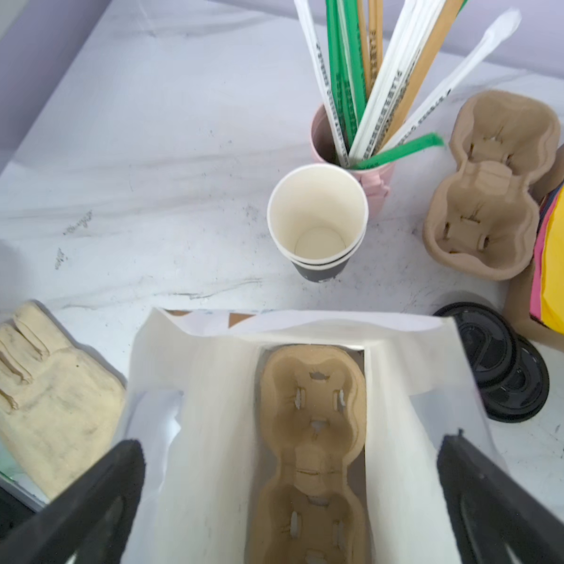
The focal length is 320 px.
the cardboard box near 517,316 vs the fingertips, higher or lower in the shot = higher
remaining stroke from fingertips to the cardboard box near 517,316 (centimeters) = 21
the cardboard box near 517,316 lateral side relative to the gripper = right
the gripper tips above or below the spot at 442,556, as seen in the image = above
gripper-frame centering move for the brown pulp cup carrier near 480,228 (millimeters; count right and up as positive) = (223, -32)
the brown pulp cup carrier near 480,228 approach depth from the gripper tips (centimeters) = 30
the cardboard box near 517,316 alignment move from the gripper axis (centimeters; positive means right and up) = (23, -9)
